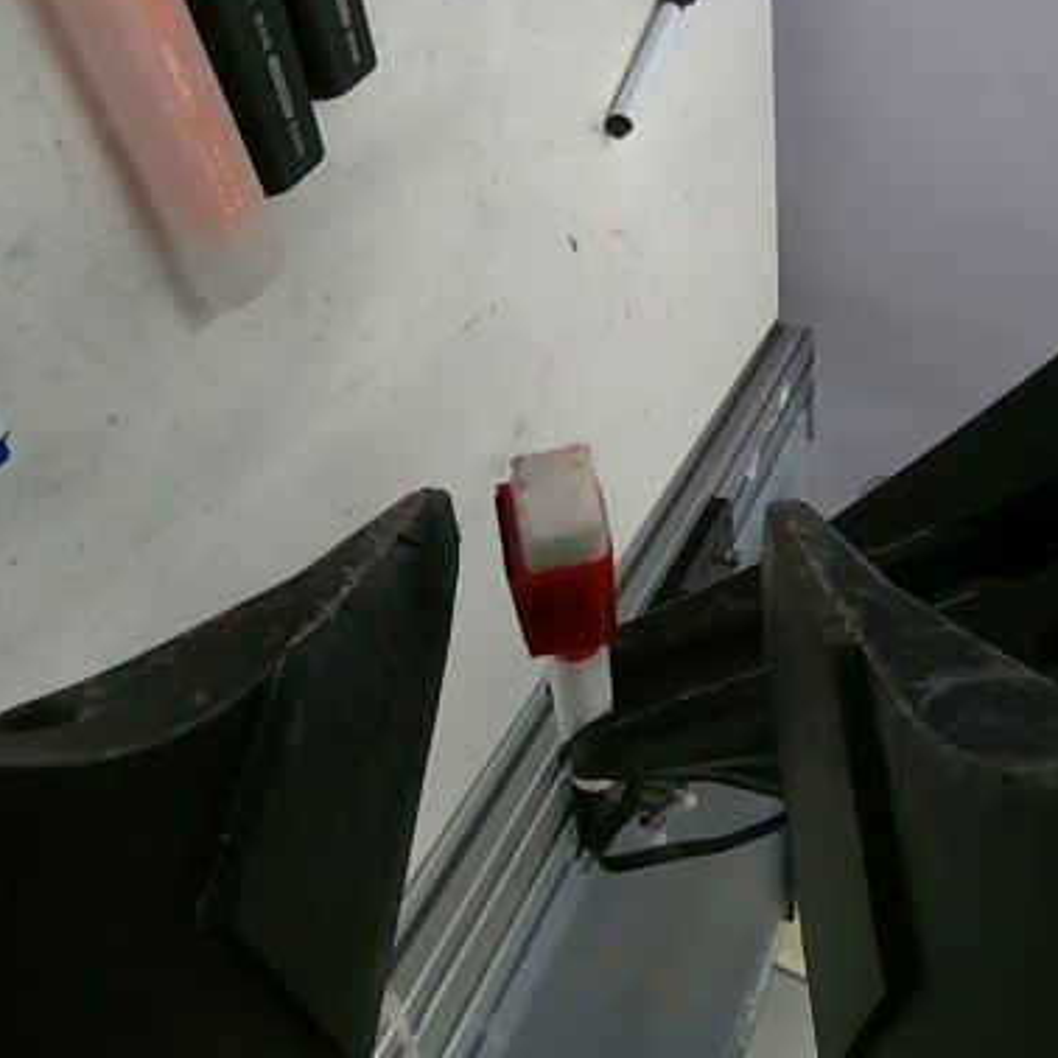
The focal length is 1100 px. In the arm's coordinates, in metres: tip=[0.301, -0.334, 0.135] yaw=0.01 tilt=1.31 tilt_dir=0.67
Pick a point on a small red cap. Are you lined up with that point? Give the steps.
Small red cap: at (563, 603)
Going straight down, the gripper lands at: (3, 443)
Offset right in the picture: about -0.023 m (measured parallel to the ground, though from here the point appears right of the landing spot)
Offset up in the picture: about -0.002 m
Picture right, in the arm's axes = (cos(yaw), sin(yaw)) = (cos(0.01), sin(0.01)) = (1.000, 0.010)
Picture up, in the arm's axes = (-sin(yaw), cos(yaw)) = (-0.010, 1.000)
Move = offset right * picture right + offset up * picture up = -0.023 * (1.000, 0.010) + (-0.002) * (-0.010, 1.000) = (-0.023, -0.002) m
New position = tip + move = (0.301, -0.334) + (-0.023, -0.002) = (0.278, -0.336) m
Distance to move = sqrt((-0.023)^2 + (-0.002)^2) = 0.023 m
Lined up (within 0.02 m)? 0.023 >= 0.02, so no
